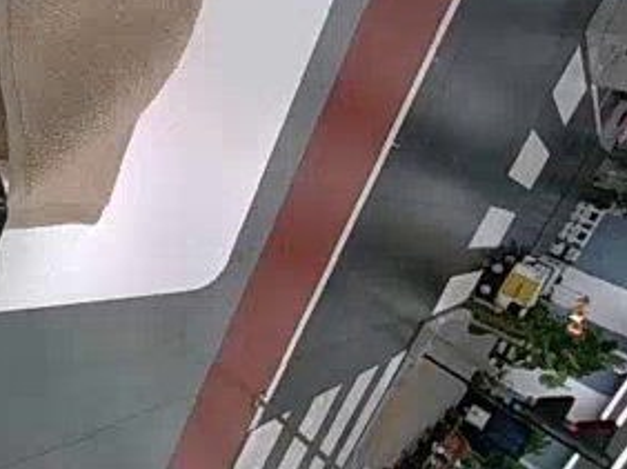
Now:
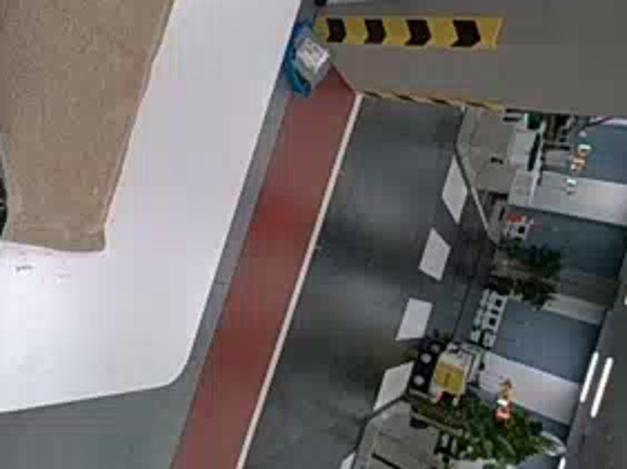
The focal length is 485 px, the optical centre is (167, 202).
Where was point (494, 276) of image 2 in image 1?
[596, 188]
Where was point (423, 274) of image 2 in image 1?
[512, 181]
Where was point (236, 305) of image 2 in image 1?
[298, 201]
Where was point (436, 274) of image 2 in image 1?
[527, 182]
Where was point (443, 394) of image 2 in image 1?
[510, 304]
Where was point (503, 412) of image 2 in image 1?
[575, 327]
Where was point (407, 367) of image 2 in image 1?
[475, 276]
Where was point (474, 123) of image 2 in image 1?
[616, 6]
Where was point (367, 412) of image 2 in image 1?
[425, 316]
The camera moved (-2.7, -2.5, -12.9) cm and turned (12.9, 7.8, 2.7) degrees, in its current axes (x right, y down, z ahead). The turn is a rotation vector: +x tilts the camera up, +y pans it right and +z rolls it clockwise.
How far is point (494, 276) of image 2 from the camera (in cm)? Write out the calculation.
Match in image 1: (596, 188)
Lens distortion: small
Without the rotation = (596, 188) rotated by (-12.9, -7.8, -2.7) degrees = (497, 277)
Disparity in x = 497 − 494 = 3 px, too small to triangulate
Depth by eye ≈ 1272.1 cm
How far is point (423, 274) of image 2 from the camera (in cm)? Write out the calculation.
Match in image 1: (512, 181)
Lens distortion: small
Without the rotation = (512, 181) rotated by (-12.9, -7.8, -2.7) degrees = (425, 275)
Disparity in x = 425 − 423 = 2 px, too small to triangulate
Depth by eye ≈ 638.3 cm
